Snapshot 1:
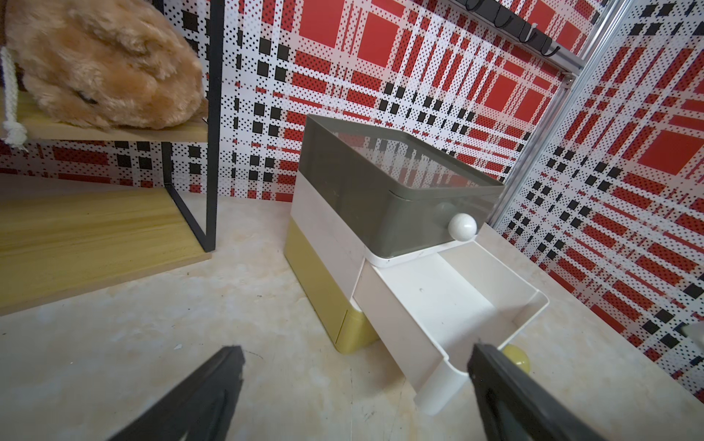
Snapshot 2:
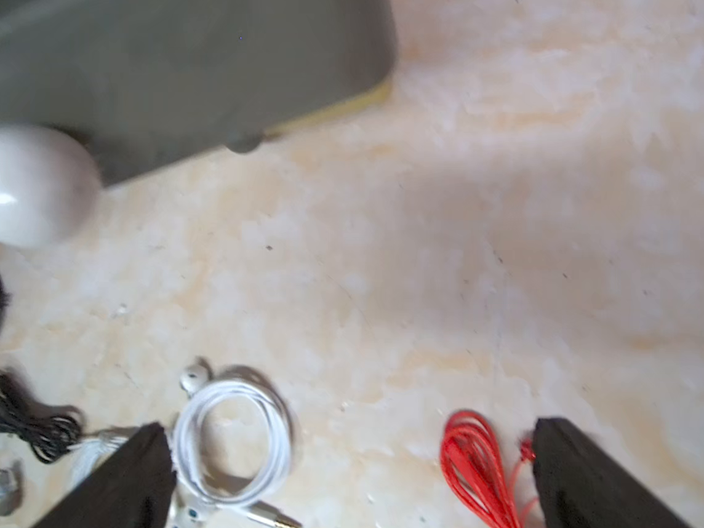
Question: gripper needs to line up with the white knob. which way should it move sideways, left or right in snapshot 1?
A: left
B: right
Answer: B

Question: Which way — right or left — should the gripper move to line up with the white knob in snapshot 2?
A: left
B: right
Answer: A

